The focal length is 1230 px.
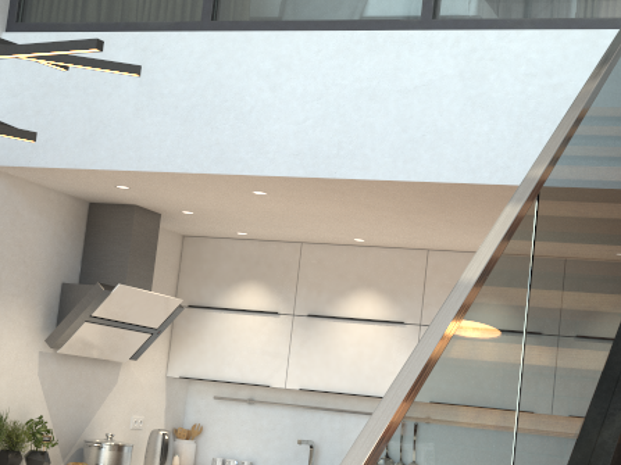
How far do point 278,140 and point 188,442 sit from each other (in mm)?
3108

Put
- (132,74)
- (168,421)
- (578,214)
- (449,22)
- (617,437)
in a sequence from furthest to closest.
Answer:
(168,421)
(449,22)
(132,74)
(617,437)
(578,214)

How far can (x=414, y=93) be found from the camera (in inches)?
220

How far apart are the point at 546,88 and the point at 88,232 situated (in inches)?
122

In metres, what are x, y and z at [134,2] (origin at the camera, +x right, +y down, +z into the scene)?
(-0.88, -1.15, 6.32)

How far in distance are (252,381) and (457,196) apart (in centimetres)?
269

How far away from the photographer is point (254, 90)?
590 cm

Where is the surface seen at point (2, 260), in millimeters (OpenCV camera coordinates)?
(-1609, 149, 6610)

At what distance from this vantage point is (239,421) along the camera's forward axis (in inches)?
326

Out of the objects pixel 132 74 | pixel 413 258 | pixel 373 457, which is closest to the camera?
pixel 373 457

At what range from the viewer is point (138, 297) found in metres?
7.13

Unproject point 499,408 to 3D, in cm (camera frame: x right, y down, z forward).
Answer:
(29, 27, 187)

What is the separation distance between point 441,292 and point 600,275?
497 centimetres

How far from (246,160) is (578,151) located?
3.65m

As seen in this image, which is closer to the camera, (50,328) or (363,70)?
(363,70)

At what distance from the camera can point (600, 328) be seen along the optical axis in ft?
8.59

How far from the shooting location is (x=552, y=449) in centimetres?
223

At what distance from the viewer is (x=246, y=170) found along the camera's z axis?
585 centimetres

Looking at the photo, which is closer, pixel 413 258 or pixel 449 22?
pixel 449 22

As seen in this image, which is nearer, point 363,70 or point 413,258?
point 363,70

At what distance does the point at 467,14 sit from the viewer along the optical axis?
18.4 feet

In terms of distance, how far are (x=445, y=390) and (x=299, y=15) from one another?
4508mm

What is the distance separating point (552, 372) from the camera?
2.20 meters
